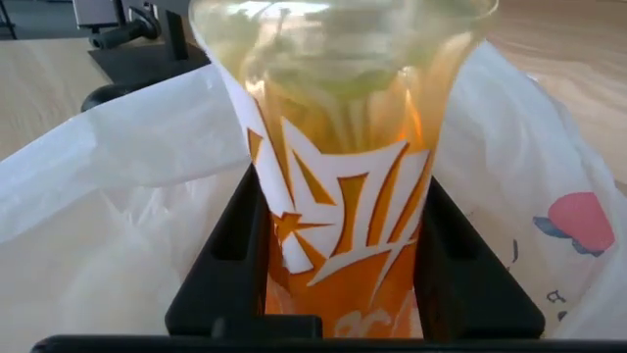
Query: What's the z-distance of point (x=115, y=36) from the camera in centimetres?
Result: 58.4 centimetres.
